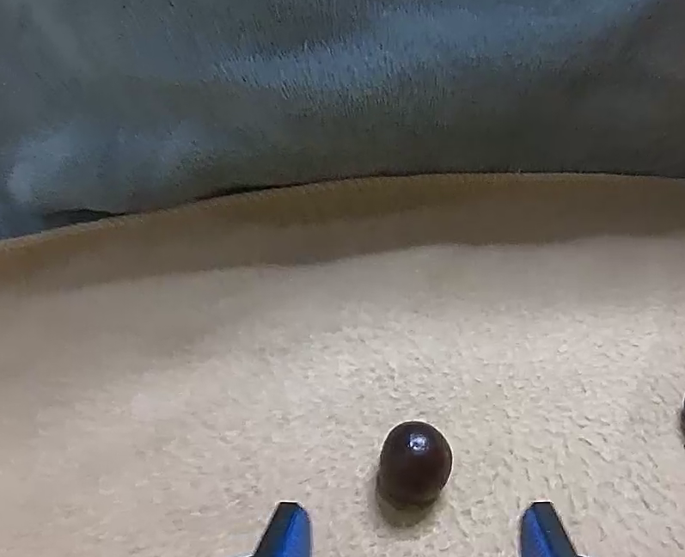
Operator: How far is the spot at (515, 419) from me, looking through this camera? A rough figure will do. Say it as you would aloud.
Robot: sixteen centimetres
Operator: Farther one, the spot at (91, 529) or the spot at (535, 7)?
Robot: the spot at (535, 7)
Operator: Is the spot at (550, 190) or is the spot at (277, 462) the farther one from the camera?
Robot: the spot at (550, 190)
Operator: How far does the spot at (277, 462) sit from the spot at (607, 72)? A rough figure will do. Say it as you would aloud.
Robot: nineteen centimetres
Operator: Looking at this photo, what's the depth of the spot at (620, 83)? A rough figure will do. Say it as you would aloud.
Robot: nineteen centimetres
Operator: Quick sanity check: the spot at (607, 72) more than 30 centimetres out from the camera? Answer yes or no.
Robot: no
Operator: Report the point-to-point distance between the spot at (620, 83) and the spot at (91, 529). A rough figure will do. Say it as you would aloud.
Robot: twenty-five centimetres
